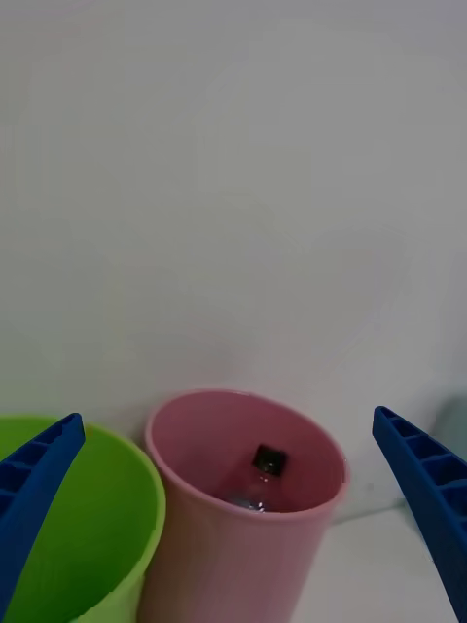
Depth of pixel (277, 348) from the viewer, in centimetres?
40

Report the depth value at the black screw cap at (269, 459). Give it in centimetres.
38

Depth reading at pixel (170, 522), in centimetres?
25

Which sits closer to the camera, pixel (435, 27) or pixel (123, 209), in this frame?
pixel (123, 209)

